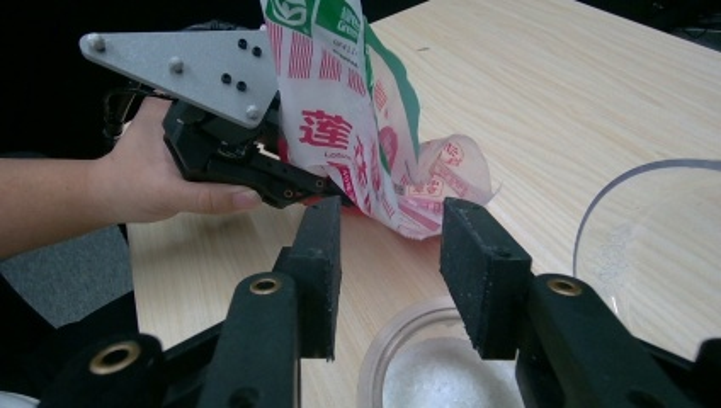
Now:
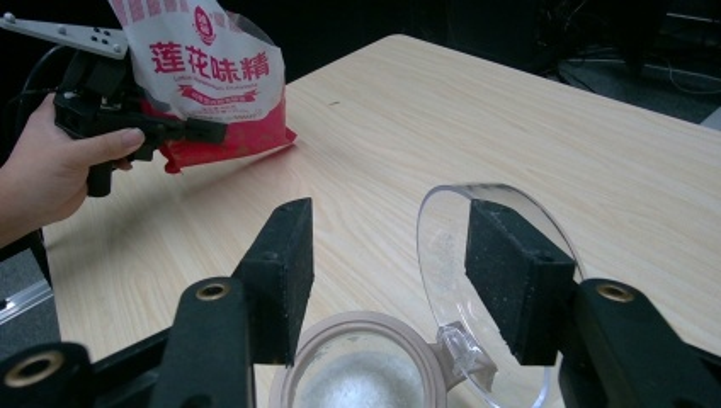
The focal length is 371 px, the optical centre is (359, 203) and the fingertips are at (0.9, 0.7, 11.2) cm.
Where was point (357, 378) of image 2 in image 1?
[452, 371]
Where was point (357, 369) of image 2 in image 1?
[451, 360]
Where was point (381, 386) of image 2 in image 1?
[480, 386]
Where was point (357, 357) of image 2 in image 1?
[448, 345]
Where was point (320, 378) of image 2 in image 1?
[406, 361]
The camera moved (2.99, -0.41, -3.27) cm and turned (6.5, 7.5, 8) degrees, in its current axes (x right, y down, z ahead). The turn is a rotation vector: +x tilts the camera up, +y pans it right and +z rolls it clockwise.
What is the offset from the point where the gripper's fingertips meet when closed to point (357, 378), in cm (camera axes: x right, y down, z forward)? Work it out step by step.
In image 1: (452, 371)
Lens distortion: small
With the camera's turn undone = (452, 371) rotated by (-6.5, -7.5, -8) degrees = (432, 407)
Parallax in x = 432 - 357 = 75 px
Pixels from centre = 432 - 359 = 73 px
Depth = (focal length · move right - pixels from centre · move ahead) / parallax = (371 · 2.99 - 73 · (-3.27)) / 75 = (1109.29 - (-238.71)) / 75 = 1348 / 75 = 18.0 cm
Right of the camera = (x - centre x) · depth / focal length = (357 - 359) · 18.0 / 371 = -0.1 cm
Down from the camera = (y - centre y) · depth / focal length = (378 - 203) · 18.0 / 371 = 8.5 cm
Offset = (right, down, depth) - fingertips = (-0.1, 8.5, 18.0) - (0.9, 0.7, 11.2) = (-1.0, 7.8, 6.8) cm
Between the fingers? no
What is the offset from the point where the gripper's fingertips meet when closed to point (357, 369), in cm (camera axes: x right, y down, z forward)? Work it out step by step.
In image 1: (451, 360)
Lens distortion: small
With the camera's turn undone = (451, 360) rotated by (-6.5, -7.5, -8) degrees = (429, 395)
Parallax in x = 429 - 357 = 72 px
Pixels from centre = 429 - 359 = 70 px
Depth = (focal length · move right - pixels from centre · move ahead) / parallax = (371 · 2.99 - 70 · (-3.27)) / 72 = (1109.29 - (-228.9)) / 72 = 1338.19 / 72 = 18.6 cm
Right of the camera = (x - centre x) · depth / focal length = (357 - 359) · 18.6 / 371 = -0.1 cm
Down from the camera = (y - centre y) · depth / focal length = (369 - 203) · 18.6 / 371 = 8.3 cm
Offset = (right, down, depth) - fingertips = (-0.1, 8.3, 18.6) - (0.9, 0.7, 11.2) = (-1.0, 7.6, 7.4) cm
Between the fingers? no
